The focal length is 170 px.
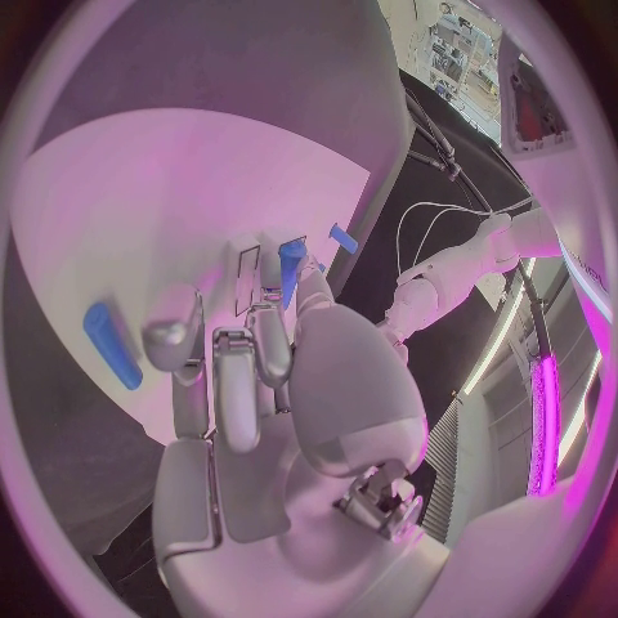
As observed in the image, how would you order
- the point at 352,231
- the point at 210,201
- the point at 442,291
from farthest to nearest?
the point at 352,231, the point at 442,291, the point at 210,201

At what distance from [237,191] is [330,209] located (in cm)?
14.3

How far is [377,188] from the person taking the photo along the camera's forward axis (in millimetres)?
368

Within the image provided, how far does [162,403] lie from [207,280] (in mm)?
112

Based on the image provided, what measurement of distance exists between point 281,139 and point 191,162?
61mm

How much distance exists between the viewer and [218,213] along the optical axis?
89 mm

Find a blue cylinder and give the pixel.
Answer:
(112, 345)

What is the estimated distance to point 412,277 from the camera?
1.074 feet

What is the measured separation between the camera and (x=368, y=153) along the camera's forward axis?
20.9 centimetres

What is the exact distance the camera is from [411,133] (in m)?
0.371

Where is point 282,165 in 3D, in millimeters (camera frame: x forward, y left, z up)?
(107, 14, 82)

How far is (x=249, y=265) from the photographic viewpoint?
124 millimetres

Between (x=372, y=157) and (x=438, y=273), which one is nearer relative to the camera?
(x=372, y=157)

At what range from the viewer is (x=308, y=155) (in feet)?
0.394

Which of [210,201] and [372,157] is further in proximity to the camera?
[372,157]

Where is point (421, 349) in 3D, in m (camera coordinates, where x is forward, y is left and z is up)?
(0.889, -0.714, -0.195)

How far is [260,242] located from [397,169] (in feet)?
1.845

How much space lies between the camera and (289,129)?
0.303 feet
